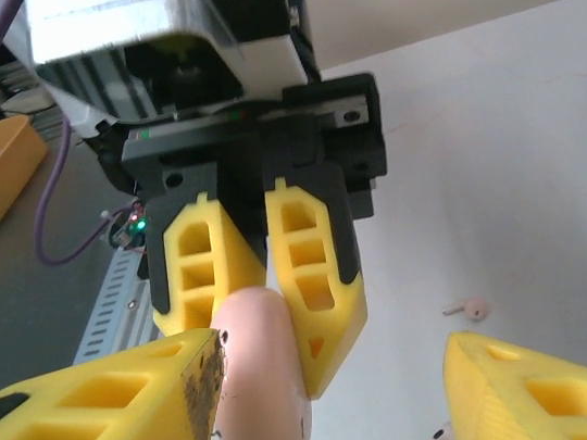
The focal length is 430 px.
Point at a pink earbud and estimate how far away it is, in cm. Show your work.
Pixel: (475, 309)
Opposite edges: (444, 309), (489, 309)
Size in the image = 489 - 444 = 45 px
True size ≈ 3.4 cm
Distance from the camera = focal length × true size / size in the image = 430 × 3.4 / 45 = 32.5 cm
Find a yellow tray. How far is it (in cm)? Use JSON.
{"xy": [14, 149], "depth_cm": 66.6}
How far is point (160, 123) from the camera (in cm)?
16.2
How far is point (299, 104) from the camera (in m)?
0.155
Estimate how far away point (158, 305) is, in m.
0.132
